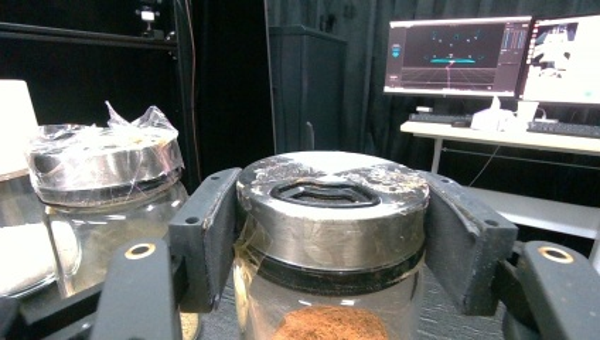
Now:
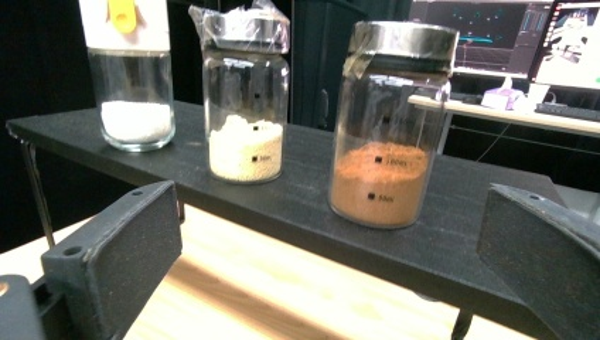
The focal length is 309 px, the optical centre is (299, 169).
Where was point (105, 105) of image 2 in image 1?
out of view
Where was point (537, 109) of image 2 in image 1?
[528, 129]
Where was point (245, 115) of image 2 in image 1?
hidden
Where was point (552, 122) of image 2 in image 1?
[545, 143]
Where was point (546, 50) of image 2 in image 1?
[530, 67]
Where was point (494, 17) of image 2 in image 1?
[474, 38]
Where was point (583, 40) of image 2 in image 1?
[566, 55]
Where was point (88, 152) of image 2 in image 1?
out of view
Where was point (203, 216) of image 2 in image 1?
hidden
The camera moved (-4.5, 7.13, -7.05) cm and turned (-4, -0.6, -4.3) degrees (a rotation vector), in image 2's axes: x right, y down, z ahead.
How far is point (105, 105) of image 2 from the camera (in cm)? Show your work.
Same point in image 1: out of view, so can't triangulate
Depth by eye ≈ 24.3 cm
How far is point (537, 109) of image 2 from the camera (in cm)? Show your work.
Same point in image 1: (528, 129)
Lens distortion: small
Corrected for the turn = (528, 129) rotated by (4, 0.6, 4.3) degrees = (539, 124)
Parallax in y = 124 − 109 = 15 px
Pixels from centre = 124 − 169 = -45 px
Depth = (focal length × move down − pixels from centre × move ahead) ÷ parallax = (309 × 7.13 − (-45) × (-7.05)) ÷ 15 = (2203.17 − 317.25) ÷ 15 = 1885.92 ÷ 15 = 125.7 cm
